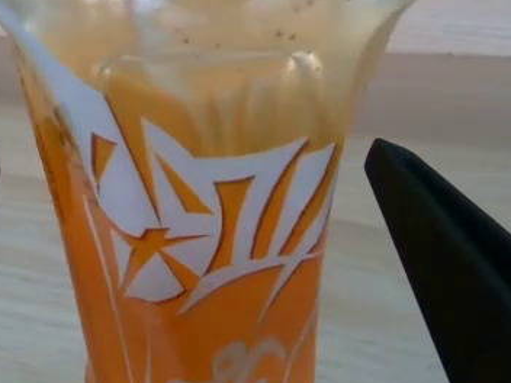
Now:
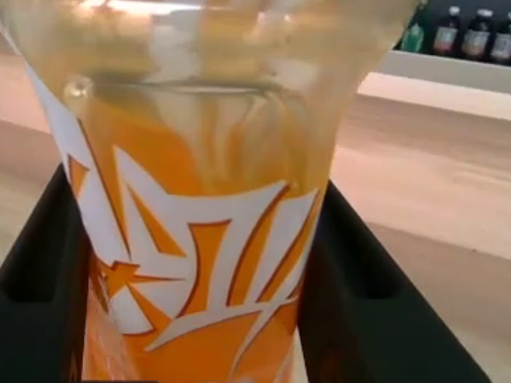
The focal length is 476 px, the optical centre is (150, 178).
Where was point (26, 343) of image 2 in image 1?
on the gripper
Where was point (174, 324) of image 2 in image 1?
moved
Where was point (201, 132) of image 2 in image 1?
moved
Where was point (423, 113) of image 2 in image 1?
out of view
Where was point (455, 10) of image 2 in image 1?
out of view
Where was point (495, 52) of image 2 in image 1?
out of view
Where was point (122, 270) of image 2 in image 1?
on the gripper
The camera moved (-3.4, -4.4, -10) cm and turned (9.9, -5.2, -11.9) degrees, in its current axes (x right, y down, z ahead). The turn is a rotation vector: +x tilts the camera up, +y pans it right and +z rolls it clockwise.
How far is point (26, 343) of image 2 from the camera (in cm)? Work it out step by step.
In image 1: it moves with the camera, so can't triangulate
Depth: about 7.1 cm
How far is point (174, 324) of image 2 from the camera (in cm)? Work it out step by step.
In image 1: it moved, so can't triangulate
Depth: about 8.7 cm
